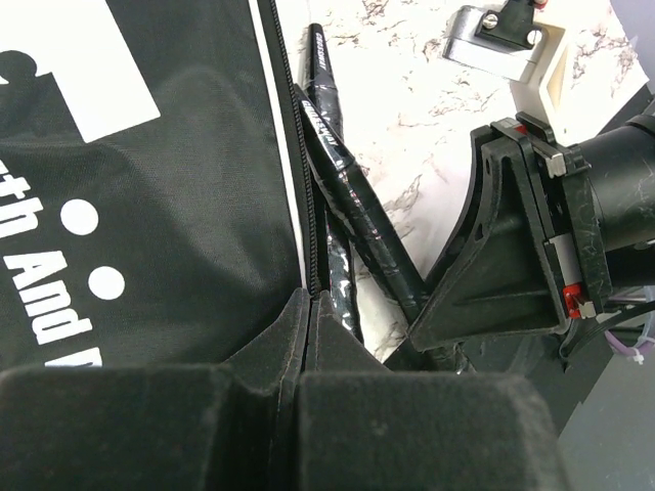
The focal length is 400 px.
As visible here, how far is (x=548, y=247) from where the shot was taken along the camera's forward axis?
0.606 ft

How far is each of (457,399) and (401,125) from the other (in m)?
0.284

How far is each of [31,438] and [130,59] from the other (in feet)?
0.511

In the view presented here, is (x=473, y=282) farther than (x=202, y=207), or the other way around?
(x=473, y=282)

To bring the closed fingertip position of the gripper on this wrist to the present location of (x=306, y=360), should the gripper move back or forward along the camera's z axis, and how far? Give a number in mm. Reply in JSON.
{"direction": "back", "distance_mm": 64}

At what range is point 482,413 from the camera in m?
0.032

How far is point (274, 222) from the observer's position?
15.9 cm

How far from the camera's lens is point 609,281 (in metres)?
0.182

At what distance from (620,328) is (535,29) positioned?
1.105ft

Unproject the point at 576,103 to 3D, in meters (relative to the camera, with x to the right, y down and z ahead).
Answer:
(0.247, -0.147, 0.397)

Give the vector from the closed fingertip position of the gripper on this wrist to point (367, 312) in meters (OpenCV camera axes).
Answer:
(0.031, 0.022, 0.111)

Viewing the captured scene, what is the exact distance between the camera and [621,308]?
365 millimetres

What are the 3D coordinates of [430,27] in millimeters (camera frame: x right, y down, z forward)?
(80, -179, 319)

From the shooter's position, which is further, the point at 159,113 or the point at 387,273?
the point at 387,273

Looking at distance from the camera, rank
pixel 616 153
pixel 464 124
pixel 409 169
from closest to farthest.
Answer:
pixel 616 153 < pixel 409 169 < pixel 464 124

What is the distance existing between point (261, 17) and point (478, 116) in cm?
23.7

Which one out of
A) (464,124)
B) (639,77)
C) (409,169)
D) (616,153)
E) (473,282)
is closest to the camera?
(616,153)

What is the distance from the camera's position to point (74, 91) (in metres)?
0.150

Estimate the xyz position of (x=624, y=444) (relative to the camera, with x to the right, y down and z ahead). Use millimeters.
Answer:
(266, 175, 358)

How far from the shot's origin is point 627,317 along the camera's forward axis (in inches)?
14.66

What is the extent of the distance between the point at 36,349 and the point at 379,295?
0.606ft

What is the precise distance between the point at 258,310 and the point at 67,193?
3.43 inches

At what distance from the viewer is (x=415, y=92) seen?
303 millimetres

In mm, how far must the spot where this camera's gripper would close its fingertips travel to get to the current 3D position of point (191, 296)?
53

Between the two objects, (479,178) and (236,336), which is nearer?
(236,336)

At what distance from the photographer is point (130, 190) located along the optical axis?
15.7cm

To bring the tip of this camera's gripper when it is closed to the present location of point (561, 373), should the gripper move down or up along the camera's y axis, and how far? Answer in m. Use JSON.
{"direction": "down", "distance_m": 0.085}
